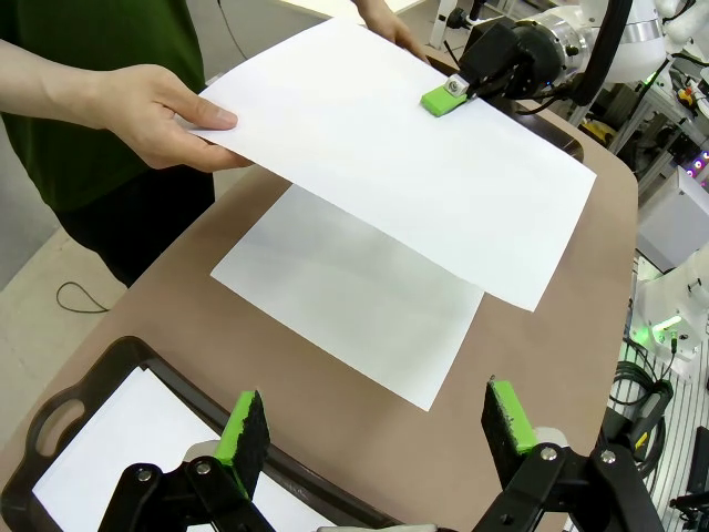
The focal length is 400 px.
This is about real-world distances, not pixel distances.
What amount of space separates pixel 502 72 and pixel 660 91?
1947mm

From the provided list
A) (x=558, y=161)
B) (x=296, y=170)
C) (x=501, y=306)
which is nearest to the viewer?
(x=296, y=170)

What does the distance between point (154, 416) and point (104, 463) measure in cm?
8.0

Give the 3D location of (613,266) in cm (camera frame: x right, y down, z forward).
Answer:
(43.6, -0.7, 57.4)

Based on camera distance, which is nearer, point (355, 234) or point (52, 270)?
point (355, 234)

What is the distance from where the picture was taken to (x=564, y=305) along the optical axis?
51.8 cm

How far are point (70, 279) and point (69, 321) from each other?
182 millimetres

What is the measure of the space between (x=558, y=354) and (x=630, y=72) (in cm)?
37.2

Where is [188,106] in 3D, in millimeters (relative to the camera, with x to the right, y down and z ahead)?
(-124, -124, 269)

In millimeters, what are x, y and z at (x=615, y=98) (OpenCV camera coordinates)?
(1635, -1073, 1951)

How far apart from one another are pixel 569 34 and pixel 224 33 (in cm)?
189.1

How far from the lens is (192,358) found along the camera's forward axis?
0.403m

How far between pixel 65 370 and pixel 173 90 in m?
0.330

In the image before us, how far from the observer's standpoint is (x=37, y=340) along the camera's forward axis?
3.865 feet

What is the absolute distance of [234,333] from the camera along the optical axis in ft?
1.398

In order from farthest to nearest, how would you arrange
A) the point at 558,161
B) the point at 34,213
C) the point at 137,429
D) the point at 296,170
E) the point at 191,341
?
the point at 34,213, the point at 191,341, the point at 137,429, the point at 558,161, the point at 296,170

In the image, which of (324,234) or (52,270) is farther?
(52,270)

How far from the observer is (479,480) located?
0.386 meters

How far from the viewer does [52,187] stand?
0.472 m

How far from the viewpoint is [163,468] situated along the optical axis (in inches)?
13.28

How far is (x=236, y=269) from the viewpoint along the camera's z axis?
0.463m

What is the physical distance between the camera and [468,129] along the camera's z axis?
0.324 meters

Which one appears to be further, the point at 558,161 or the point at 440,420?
the point at 440,420
